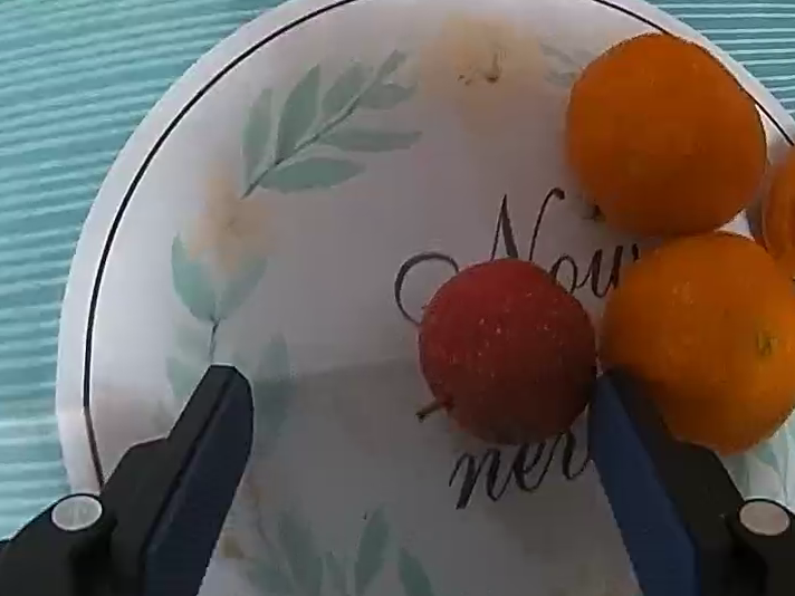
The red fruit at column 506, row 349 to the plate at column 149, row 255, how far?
~7.8 centimeters
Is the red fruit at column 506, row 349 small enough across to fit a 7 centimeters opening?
yes
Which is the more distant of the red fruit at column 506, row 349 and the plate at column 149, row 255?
the plate
